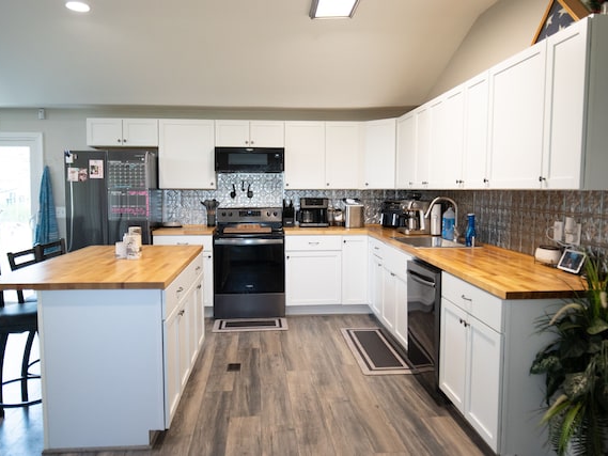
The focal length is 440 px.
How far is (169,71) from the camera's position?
4.18 m

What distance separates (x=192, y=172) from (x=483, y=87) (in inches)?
120

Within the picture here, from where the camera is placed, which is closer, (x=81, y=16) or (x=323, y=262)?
(x=81, y=16)

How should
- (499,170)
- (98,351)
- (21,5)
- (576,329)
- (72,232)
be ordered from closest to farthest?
1. (576,329)
2. (98,351)
3. (499,170)
4. (21,5)
5. (72,232)

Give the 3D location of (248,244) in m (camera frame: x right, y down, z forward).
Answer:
(-0.56, 0.16, 4.41)

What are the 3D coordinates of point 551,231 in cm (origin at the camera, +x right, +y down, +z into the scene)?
(152, 2, 272)

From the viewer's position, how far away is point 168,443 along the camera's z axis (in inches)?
90.8

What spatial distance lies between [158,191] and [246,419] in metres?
2.92

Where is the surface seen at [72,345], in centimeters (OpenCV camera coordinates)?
(-116, 59, 218)

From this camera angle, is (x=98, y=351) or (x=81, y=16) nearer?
(x=98, y=351)

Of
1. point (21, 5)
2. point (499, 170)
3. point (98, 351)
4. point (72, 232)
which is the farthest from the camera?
point (72, 232)

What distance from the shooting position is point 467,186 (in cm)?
302

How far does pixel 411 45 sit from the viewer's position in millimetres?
3960

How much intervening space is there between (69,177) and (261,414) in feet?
10.1

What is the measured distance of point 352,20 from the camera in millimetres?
3609

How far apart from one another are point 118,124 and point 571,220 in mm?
4170

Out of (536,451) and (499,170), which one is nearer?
(536,451)

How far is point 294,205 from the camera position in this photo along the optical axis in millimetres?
5159

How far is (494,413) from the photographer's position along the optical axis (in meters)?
2.05

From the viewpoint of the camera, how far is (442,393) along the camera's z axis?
2740mm

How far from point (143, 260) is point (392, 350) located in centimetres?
210

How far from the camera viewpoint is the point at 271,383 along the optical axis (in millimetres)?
3018

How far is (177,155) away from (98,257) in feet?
6.61
